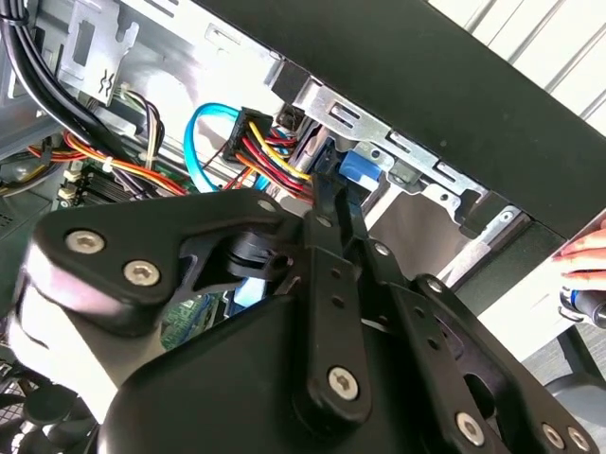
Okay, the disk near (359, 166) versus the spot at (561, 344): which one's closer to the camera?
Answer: disk near (359, 166)
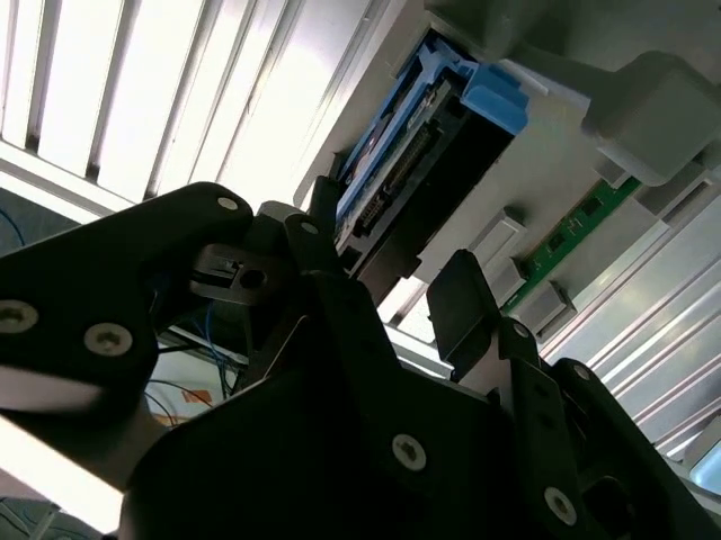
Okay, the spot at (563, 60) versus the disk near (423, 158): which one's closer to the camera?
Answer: disk near (423, 158)
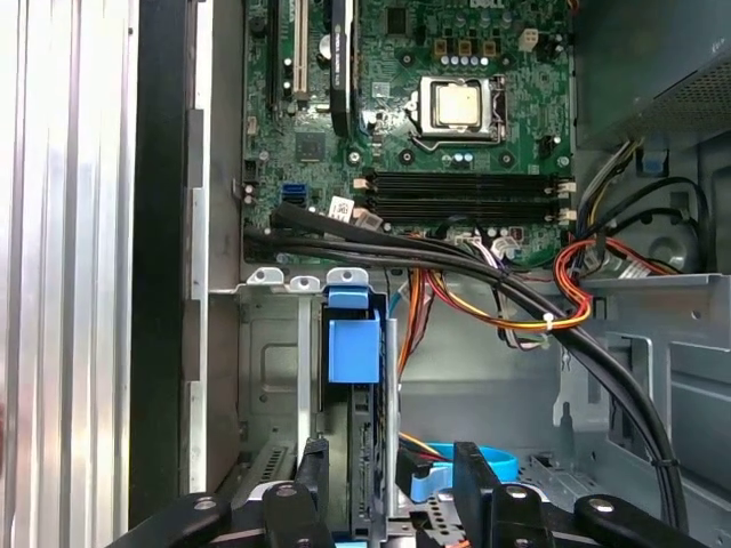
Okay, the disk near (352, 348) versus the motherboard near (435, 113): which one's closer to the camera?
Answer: disk
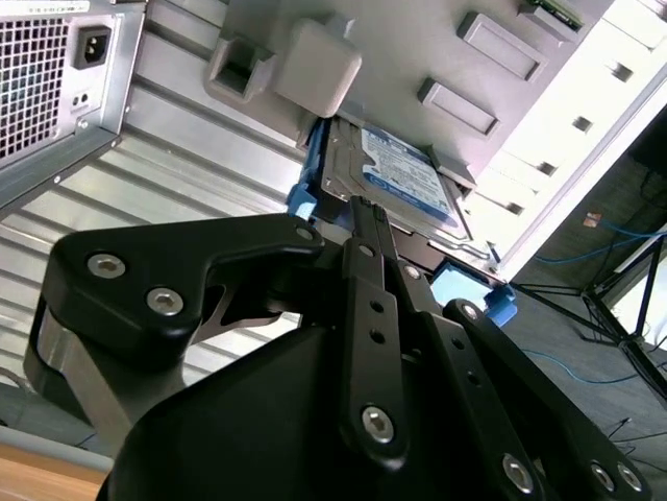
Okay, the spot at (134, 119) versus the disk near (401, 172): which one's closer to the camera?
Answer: disk near (401, 172)
